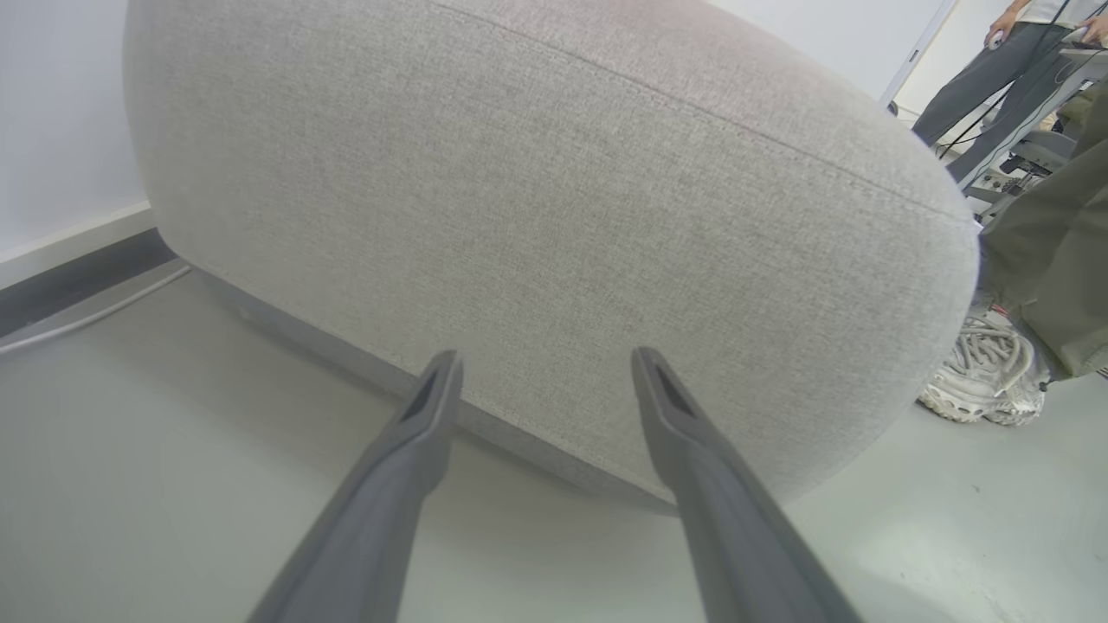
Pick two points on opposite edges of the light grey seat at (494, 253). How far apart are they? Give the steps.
True span: about 46.8 cm
Endpoints: (179, 253), (976, 253)
Apparent span = 976 - 179 = 797 px
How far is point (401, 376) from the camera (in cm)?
28.3
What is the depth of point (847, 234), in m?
0.177
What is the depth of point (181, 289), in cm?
43.0
